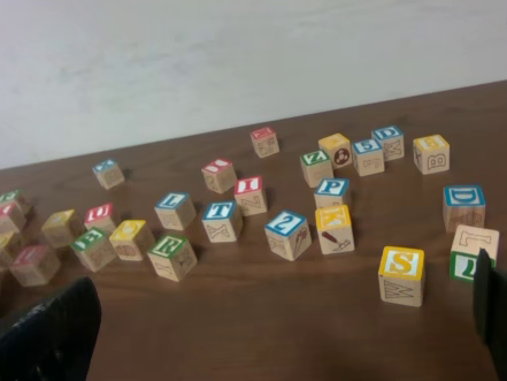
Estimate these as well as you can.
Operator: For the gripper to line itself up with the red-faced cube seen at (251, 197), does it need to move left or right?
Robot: left
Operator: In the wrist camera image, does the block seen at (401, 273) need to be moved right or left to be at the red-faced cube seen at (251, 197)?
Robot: left
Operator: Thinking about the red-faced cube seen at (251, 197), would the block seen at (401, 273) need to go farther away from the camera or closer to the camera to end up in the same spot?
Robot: farther
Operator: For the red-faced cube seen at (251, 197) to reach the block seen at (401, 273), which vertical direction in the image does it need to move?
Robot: down
